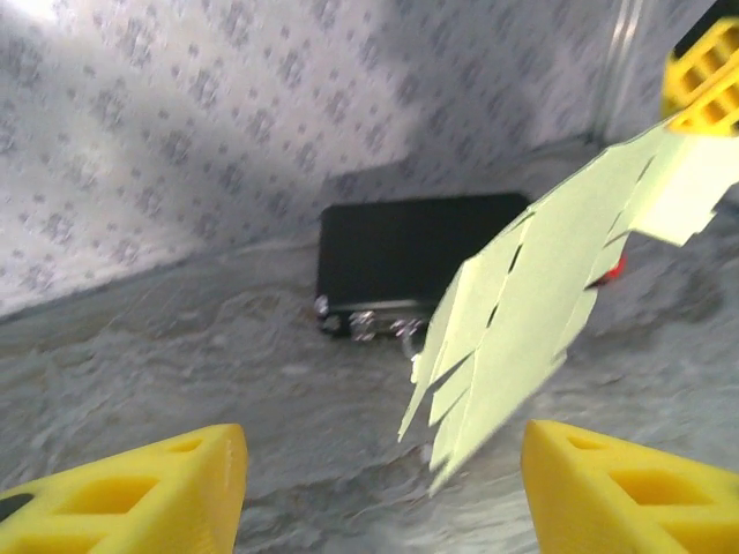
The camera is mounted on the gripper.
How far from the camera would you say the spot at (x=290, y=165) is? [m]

0.686 metres

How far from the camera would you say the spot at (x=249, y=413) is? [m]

0.484 metres

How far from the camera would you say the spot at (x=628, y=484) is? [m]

0.070 metres

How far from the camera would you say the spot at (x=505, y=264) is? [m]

0.228 metres

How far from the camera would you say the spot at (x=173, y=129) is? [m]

0.583 metres

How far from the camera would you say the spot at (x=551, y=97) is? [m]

0.836 metres

